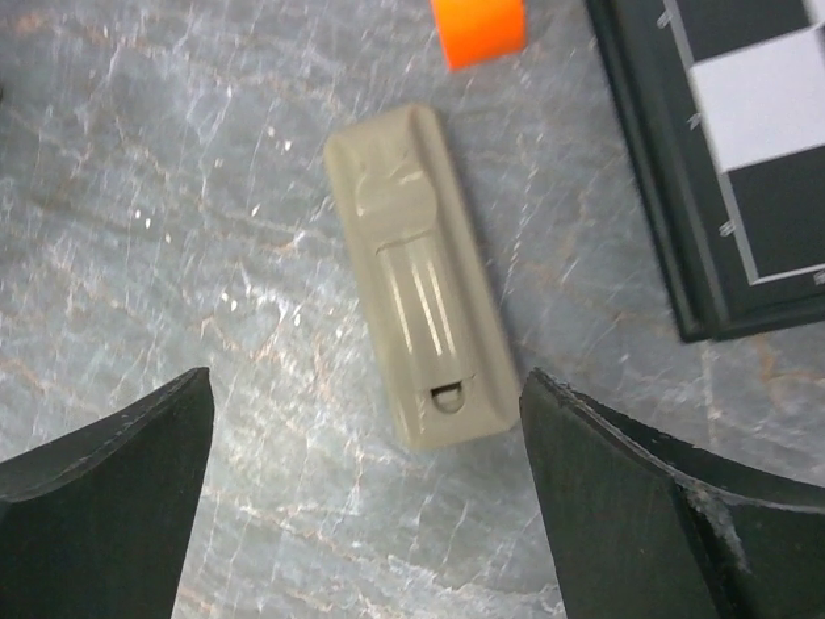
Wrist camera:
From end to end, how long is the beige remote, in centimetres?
The longest measurement of the beige remote is around 12.9 cm.

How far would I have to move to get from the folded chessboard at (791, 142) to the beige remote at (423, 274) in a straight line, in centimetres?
The distance separating the folded chessboard and the beige remote is roughly 12.0 cm.

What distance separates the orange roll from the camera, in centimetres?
Measured from the camera, the orange roll is 21.2 cm away.

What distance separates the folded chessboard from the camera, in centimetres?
The folded chessboard appears at a camera distance of 16.9 cm.

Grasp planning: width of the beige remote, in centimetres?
From the image, the width of the beige remote is estimated at 4.8 cm.

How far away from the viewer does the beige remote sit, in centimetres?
The photo places the beige remote at a depth of 21.0 cm.

